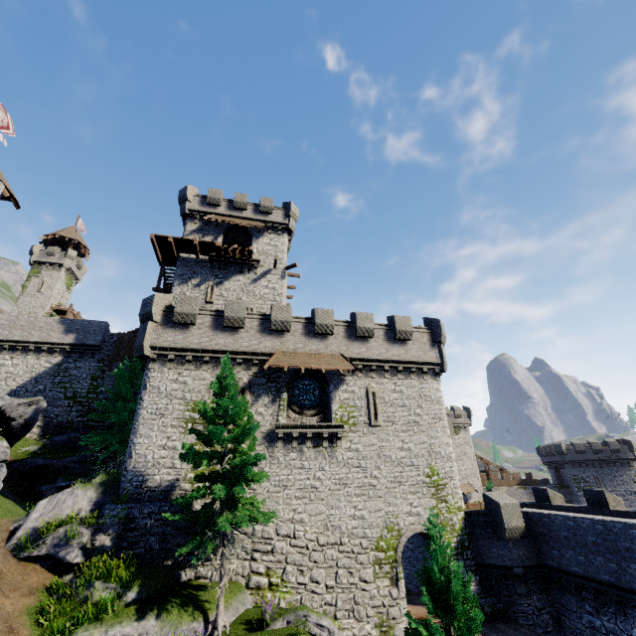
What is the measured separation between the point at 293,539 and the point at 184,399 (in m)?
9.53

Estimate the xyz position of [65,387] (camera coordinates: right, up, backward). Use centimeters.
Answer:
(-2293, -626, -2883)

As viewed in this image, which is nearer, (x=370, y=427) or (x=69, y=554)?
(x=69, y=554)

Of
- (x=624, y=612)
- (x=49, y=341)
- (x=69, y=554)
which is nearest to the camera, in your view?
(x=69, y=554)

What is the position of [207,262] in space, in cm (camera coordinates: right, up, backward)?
(-1009, 502, -2895)

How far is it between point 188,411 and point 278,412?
17.0 ft

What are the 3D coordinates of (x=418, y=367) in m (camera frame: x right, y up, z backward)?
(7.22, -3.52, -22.77)

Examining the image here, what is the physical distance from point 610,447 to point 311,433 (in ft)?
204

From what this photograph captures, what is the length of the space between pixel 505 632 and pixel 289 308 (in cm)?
2053

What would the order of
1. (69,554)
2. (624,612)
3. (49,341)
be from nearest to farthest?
(69,554)
(624,612)
(49,341)

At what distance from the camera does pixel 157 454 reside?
16984 millimetres

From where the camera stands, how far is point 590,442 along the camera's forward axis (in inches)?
2144

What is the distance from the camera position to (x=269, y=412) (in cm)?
1928

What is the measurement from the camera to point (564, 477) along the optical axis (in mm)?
56219

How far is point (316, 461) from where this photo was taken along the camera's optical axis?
18719 millimetres

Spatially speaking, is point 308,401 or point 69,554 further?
point 308,401

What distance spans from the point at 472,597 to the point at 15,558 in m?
17.6

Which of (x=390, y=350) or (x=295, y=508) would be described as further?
(x=390, y=350)

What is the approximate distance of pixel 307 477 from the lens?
1823 centimetres

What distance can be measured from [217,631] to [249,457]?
638 centimetres

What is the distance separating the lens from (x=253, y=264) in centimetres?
2973

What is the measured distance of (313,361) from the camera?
2045 cm

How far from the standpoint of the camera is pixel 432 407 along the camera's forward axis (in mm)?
21984
